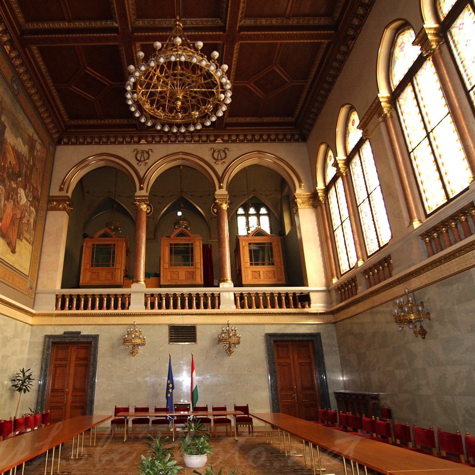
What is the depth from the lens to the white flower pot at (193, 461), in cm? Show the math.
Opposite edges: (183, 460), (207, 460)
True span parallel to the image plane ≈ 30.3 cm
Span in pixels = 207 - 183 = 24 px
Focal length ≈ 390 px
Depth = focal length * true span / span in pixels = 390 * 30.3 / 24 = 492.4 cm
